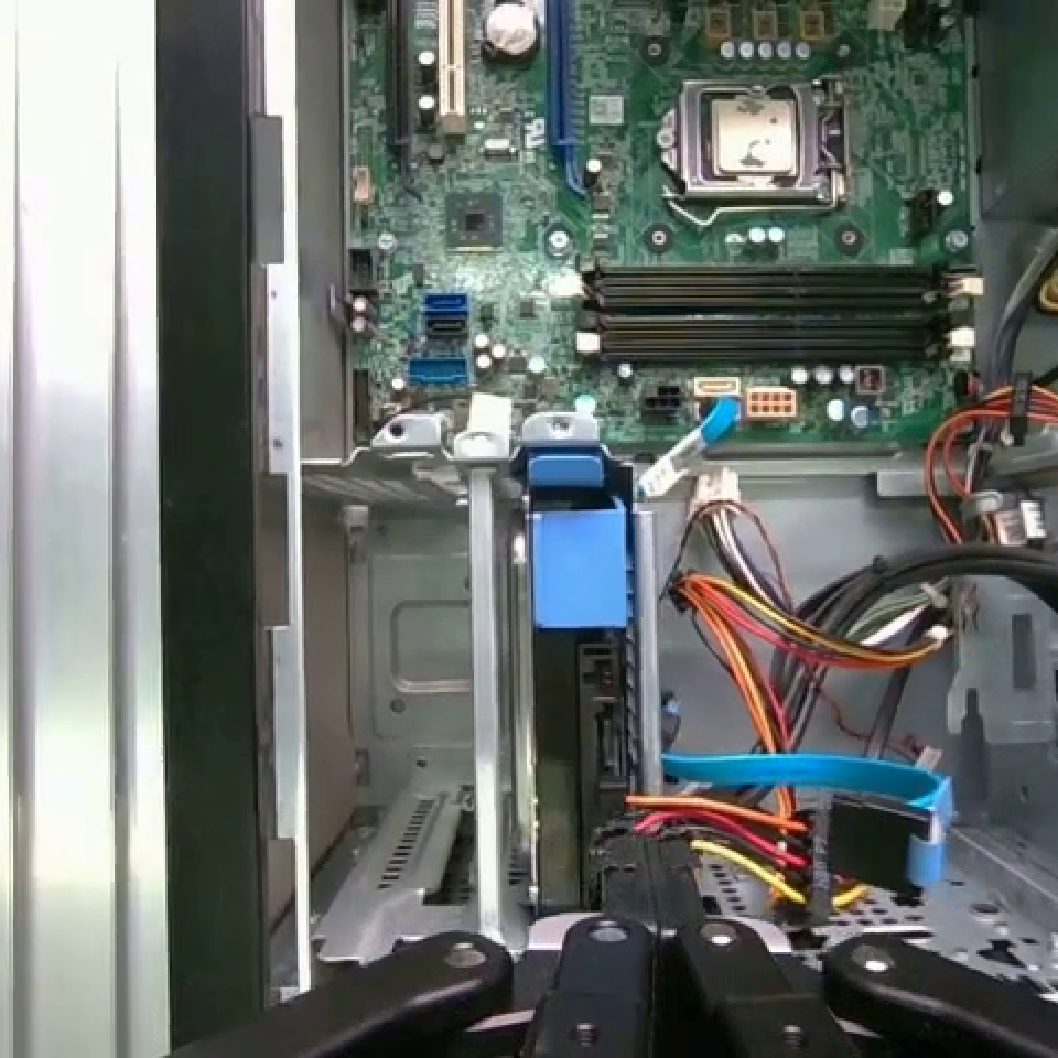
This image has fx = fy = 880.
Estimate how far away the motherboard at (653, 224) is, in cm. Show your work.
Real size ≈ 24.9 cm
Opposite edges: (349, 224), (970, 224)
Size in the image = 970 − 349 = 621 px
Distance = focal length × real size / size in the image = 880 × 24.9 / 621 = 35.3 cm
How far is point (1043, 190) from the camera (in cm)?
33.6
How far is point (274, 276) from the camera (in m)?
0.186
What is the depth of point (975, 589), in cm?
30.4
